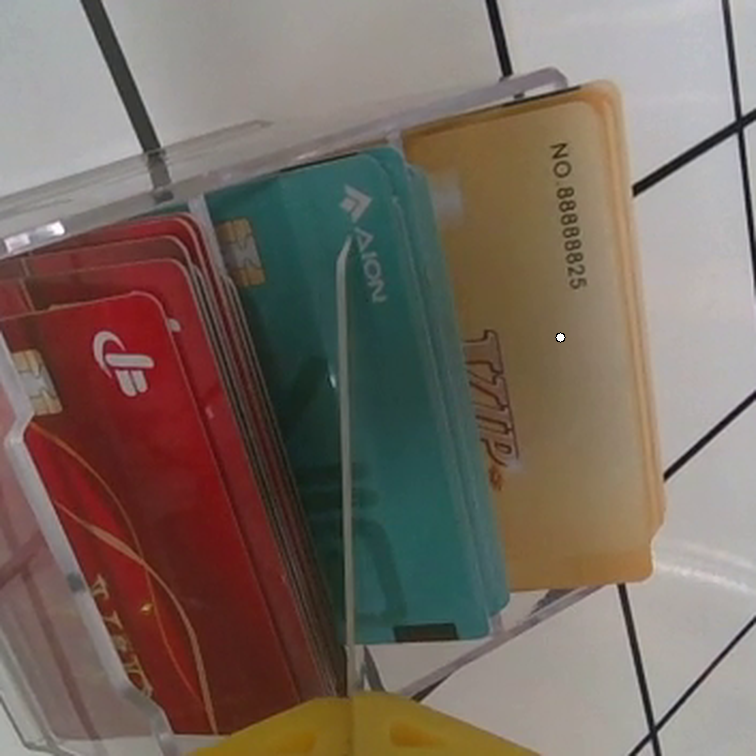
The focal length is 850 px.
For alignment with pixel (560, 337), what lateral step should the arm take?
3.8cm to the right
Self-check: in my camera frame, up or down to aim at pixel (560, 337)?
Up
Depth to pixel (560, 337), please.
15.0cm
